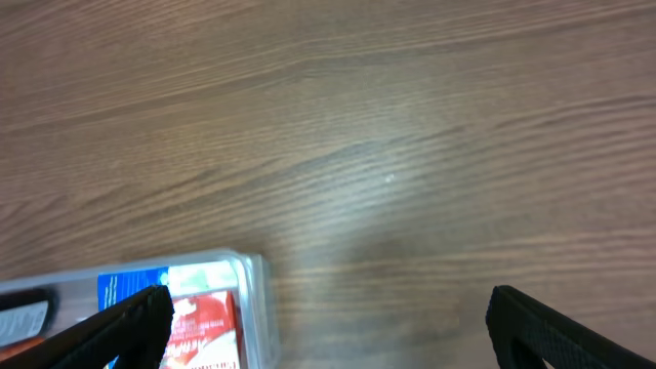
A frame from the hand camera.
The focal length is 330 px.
How far left/right, up/down and in/out from the fingertips is the red packet @ x=201, y=347? Give it in cm. Left 10.3 cm; down 16.5 cm; forward 11.9 cm.
What is the lateral distance, with direction, from the gripper tips to the container @ x=74, y=285? Give it in cm. Left 28.4 cm.
Looking down the gripper's axis, how far ahead of the tips is the container @ x=74, y=285? Give it in cm. Approximately 21.5 cm.
